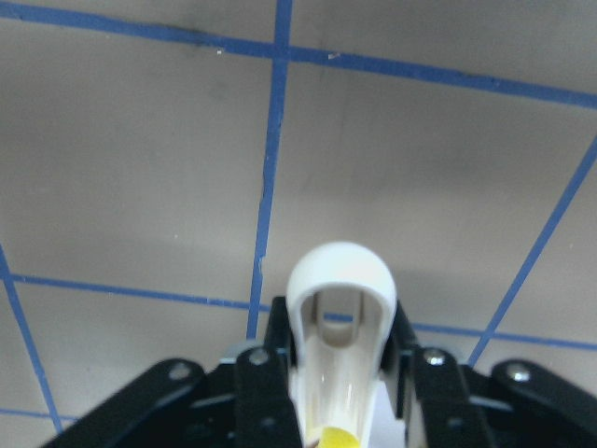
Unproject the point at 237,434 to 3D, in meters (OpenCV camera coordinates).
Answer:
(-0.012, 0.039, 0.079)

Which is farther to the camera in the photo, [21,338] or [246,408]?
[21,338]

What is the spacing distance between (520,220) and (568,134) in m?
0.075

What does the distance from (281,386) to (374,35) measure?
24.9 cm

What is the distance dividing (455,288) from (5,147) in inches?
15.30

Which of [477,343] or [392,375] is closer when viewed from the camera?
[392,375]

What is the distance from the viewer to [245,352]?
10.8 cm

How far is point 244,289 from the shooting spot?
1.293ft

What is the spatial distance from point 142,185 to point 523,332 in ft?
1.218

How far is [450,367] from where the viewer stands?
10.1cm

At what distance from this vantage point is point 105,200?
0.352 metres

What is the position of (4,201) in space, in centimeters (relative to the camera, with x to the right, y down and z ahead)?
(-24.7, -1.8, 35.6)

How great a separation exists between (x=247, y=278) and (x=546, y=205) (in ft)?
0.835

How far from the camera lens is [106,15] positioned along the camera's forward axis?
0.914 feet

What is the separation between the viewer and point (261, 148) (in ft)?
1.063

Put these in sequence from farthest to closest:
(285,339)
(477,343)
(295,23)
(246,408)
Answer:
(477,343), (295,23), (285,339), (246,408)

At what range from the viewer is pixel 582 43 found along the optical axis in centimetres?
27.7

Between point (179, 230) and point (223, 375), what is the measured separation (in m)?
0.272

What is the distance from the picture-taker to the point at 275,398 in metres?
0.090

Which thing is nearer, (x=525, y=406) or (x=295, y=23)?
(x=525, y=406)

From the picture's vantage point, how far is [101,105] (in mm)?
311

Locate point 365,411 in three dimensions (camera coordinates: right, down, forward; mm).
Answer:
(22, 66, 151)

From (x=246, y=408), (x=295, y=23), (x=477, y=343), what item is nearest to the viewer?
(x=246, y=408)
